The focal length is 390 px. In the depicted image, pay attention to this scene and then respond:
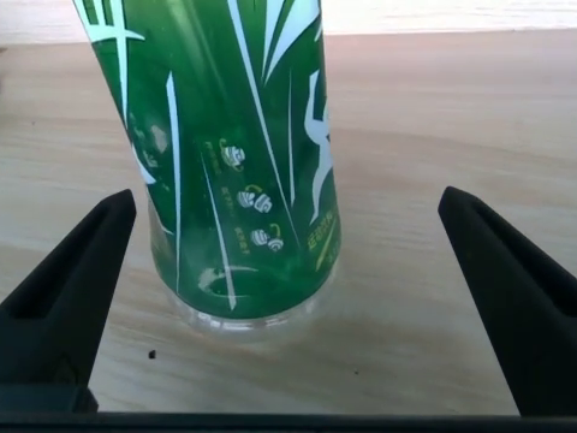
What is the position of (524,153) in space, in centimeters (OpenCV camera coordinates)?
(13.3, -3.6, 23.0)

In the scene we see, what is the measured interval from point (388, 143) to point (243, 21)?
0.18 metres

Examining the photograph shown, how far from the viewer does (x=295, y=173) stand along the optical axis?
0.345 ft

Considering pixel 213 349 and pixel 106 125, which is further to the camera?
pixel 106 125

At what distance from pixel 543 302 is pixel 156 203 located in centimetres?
9.5

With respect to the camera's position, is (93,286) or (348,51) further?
(348,51)

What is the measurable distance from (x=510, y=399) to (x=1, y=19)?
0.70 m

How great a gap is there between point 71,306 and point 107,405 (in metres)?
0.07

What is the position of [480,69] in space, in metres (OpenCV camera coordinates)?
(0.151, -0.117, 0.321)

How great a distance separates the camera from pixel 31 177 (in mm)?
242

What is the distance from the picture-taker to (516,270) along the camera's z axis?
87mm

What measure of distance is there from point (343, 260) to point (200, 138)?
0.10m

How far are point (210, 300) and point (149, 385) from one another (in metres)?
0.04

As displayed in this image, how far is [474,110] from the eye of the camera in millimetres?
271

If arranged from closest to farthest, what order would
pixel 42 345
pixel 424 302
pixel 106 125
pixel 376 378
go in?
pixel 42 345, pixel 376 378, pixel 424 302, pixel 106 125

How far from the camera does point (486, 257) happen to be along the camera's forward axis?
9.7 centimetres

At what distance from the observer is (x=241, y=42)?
0.08 metres

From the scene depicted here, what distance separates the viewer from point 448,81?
0.31m

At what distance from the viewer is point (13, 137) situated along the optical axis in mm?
291

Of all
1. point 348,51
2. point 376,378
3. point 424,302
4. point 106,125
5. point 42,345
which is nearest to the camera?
point 42,345

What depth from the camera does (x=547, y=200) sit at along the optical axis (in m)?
0.20

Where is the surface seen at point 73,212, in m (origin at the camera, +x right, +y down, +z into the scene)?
(-0.120, -0.002, 0.210)

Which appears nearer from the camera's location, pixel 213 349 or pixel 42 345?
pixel 42 345
